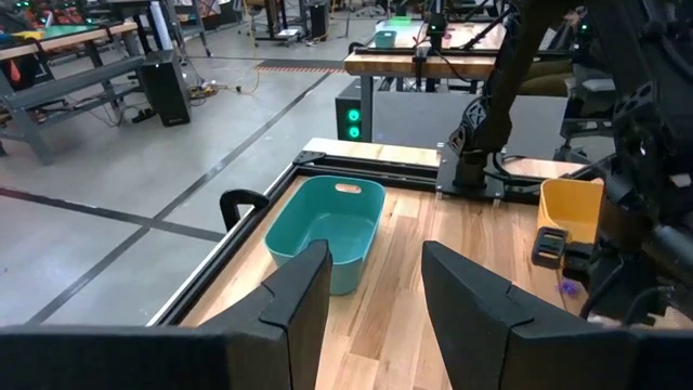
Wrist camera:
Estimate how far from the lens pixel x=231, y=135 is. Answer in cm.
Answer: 317 cm
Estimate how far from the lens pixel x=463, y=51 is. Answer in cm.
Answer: 161 cm
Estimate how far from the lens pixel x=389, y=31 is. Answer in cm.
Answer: 196 cm
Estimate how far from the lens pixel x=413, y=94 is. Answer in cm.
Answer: 158 cm
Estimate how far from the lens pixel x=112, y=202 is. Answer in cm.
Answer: 235 cm
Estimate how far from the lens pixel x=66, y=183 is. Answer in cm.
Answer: 259 cm
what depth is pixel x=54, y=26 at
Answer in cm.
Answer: 316 cm
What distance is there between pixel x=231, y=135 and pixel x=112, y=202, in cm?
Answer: 114 cm
